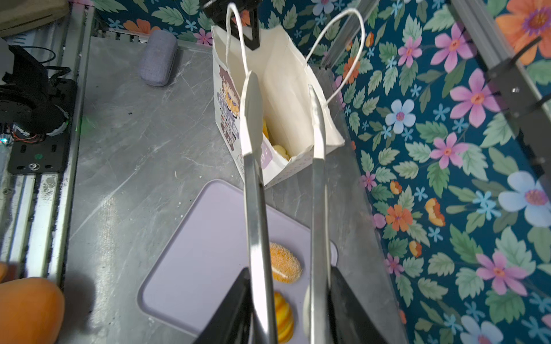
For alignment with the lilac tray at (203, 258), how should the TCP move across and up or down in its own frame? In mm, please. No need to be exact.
left 177, down 262

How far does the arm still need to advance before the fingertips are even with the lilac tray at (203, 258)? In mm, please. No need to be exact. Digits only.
223

